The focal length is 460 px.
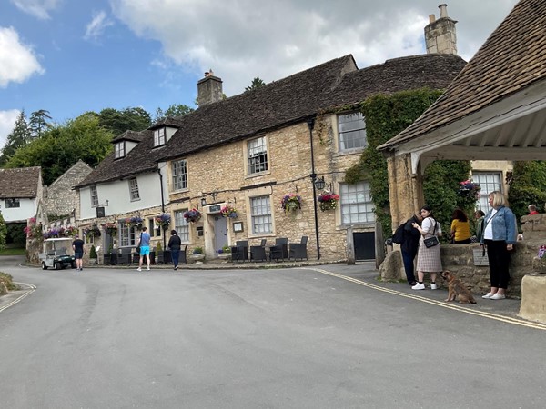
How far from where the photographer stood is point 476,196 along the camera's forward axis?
1634 cm

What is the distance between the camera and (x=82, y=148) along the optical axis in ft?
172

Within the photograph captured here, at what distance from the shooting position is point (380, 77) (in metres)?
18.4

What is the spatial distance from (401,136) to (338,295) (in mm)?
3748

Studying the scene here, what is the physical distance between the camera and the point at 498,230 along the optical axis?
768 cm

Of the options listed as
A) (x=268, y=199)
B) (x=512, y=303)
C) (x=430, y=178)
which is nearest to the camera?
(x=512, y=303)

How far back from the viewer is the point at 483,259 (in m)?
8.49

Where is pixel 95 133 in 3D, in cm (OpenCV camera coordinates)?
(-2112, -848, 5506)

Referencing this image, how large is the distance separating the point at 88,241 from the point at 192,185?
38.3 feet

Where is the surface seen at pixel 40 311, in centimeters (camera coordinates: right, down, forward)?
(-494, 227, 986)

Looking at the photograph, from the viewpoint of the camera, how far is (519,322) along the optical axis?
6.20 m

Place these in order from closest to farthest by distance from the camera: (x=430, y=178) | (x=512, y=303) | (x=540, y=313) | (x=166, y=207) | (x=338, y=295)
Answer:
1. (x=540, y=313)
2. (x=512, y=303)
3. (x=338, y=295)
4. (x=430, y=178)
5. (x=166, y=207)

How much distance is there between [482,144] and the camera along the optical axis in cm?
1028

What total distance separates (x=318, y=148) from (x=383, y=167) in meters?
2.88

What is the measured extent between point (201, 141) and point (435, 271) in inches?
639

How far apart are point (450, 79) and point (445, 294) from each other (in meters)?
11.4

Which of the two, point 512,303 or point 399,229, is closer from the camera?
point 512,303

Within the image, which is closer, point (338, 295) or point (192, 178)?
point (338, 295)

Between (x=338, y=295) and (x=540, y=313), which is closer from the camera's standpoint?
(x=540, y=313)

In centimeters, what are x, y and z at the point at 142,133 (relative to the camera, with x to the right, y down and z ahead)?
(-886, -485, 3147)

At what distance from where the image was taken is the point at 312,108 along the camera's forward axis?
18.9 meters

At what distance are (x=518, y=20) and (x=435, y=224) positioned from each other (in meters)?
4.68

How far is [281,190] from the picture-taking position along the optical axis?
1972 centimetres
